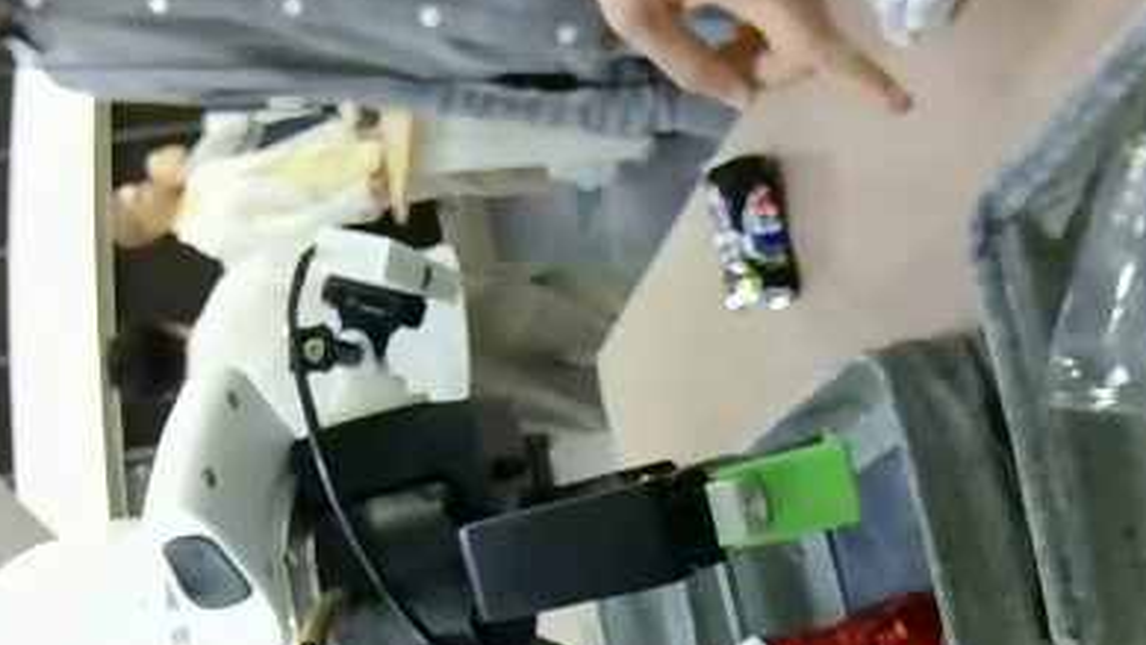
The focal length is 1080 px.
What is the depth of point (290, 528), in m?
0.336
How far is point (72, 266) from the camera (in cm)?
616.4
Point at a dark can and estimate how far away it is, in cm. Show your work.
Location: (743, 187)
Opposite edges: (735, 157), (765, 307)
Size in pixels = √((765 - 735)² + (307 - 157)²) = 153 px
Physical size ≈ 11.4 cm
Depth = focal length · physical size / size in pixels = 1080 · 11.4 / 153 = 80.5 cm
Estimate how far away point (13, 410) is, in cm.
589.3
